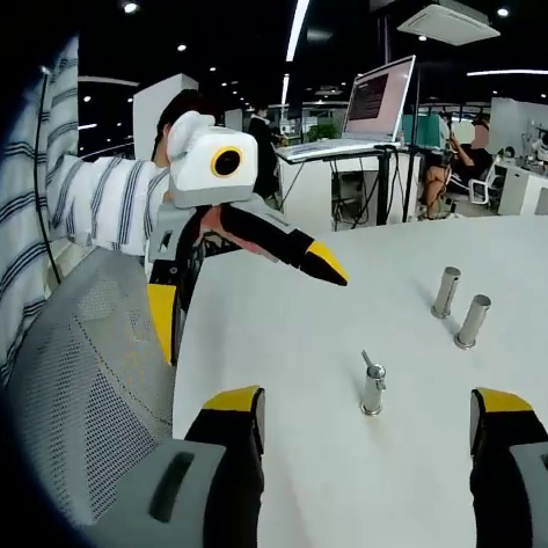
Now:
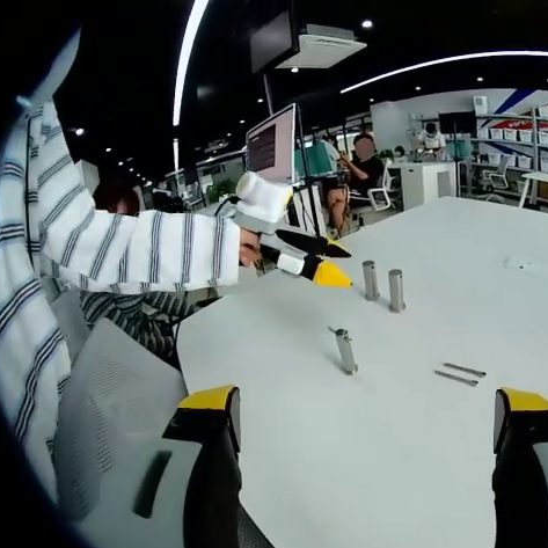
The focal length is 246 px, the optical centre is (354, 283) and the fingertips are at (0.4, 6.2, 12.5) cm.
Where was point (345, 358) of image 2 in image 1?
[369, 397]
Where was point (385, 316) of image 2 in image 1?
[446, 347]
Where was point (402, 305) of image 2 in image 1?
[472, 342]
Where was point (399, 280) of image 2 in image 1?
[482, 312]
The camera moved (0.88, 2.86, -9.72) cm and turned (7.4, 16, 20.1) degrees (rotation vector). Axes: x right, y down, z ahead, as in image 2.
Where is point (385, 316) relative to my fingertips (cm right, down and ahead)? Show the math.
In image 1: (446, 347)
Lens distortion: small
Corrected for the turn = (446, 347) rotated by (-7.4, -16, -20.1) degrees = (397, 353)
Disparity in y = 353 - 316 = 37 px
Pixels from centre = 353 - 283 = 70 px
Depth = (focal length × move down - pixels from centre × move ahead) / disparity = (246 × 2.86 - 70 × (-9.72)) / 37 = (703.56 - (-680.4)) / 37 = 1383.96 / 37 = 37.4 cm
Right of the camera = (x - centre x) × depth / focal length = (385 - 354) × 37.4 / 246 = 4.7 cm
Down from the camera = (y - centre y) × depth / focal length = (316 - 283) × 37.4 / 246 = 5.0 cm
From the fingertips = (right, down, depth) - fingertips = (4.7, 5.0, 37.4) - (0.4, 6.2, 12.5) = (4.3, -1.2, 24.9) cm
Would the fingertips close on that exact spot? no
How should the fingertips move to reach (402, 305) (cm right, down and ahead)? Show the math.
In image 1: (472, 342)
Lens distortion: noticeable, but triangulation still works here
Corrected for the turn = (472, 342) rotated by (-7.4, -16, -20.1) degrees = (416, 338)
Disparity in y = 338 - 305 = 33 px
Pixels from centre = 338 - 283 = 55 px
Depth = (focal length × move down - pixels from centre × move ahead) / disparity = (246 × 2.86 - 55 × (-9.72)) / 33 = (703.56 - (-534.6)) / 33 = 1238.16 / 33 = 37.5 cm
Right of the camera ≈ 7.5 cm
Down from the camera ≈ 3.3 cm
From the fingertips = (right, down, depth) - fingertips = (7.5, 3.3, 37.5) - (0.4, 6.2, 12.5) = (7.1, -2.9, 25.0) cm
Would the fingertips close on that exact spot? no
